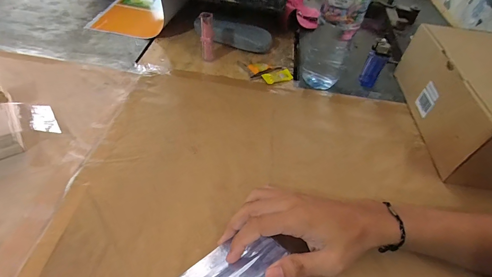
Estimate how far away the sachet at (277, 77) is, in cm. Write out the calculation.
Edge pixels: (263, 79), (291, 73)
Real size ≈ 5.1 cm
Apparent size = sqrt((291 - 263)^2 + (79 - 73)^2) = 29 px
Focal length ≈ 270 px
Depth = focal length * real size / apparent size = 270 * 5.1 / 29 = 47.5 cm
